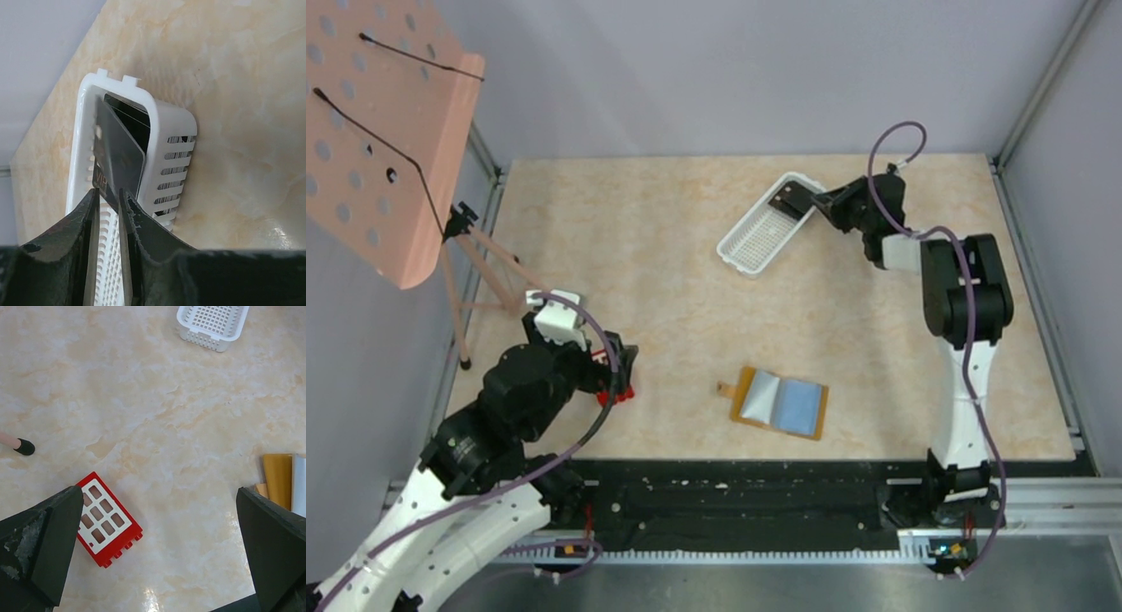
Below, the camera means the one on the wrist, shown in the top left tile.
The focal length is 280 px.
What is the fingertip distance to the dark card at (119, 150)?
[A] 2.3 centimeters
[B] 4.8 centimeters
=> B
